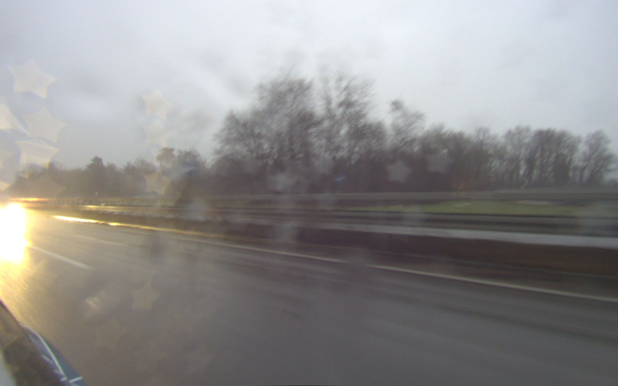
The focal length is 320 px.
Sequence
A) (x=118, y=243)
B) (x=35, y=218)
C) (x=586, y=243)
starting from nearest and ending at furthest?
(x=586, y=243) < (x=118, y=243) < (x=35, y=218)

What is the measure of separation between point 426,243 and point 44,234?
49.0ft

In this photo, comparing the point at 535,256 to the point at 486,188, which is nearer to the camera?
the point at 535,256

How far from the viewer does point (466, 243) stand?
703cm

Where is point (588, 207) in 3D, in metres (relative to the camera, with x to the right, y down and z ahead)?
(5.35, 0.29, 6.04)

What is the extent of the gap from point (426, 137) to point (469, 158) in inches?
42.5

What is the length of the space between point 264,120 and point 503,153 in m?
6.72

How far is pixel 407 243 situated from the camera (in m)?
7.87

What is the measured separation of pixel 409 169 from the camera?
819 centimetres

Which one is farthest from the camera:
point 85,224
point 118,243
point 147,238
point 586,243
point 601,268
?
point 85,224

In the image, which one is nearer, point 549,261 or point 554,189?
point 549,261

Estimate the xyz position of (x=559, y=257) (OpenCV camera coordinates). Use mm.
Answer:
(4570, 1138, 5741)

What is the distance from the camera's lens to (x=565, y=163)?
6.26 meters

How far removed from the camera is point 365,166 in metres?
46.7

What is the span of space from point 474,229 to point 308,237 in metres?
4.39

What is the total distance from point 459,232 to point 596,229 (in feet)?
7.62

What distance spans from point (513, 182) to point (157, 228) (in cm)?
1333

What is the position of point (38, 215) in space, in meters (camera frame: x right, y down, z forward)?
(-22.99, 1.96, 27.82)

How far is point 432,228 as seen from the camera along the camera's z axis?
25.6 ft

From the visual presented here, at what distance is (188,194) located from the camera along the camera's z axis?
207ft

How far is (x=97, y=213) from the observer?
77.9 feet

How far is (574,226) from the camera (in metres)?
6.05

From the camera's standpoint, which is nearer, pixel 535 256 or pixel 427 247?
pixel 535 256
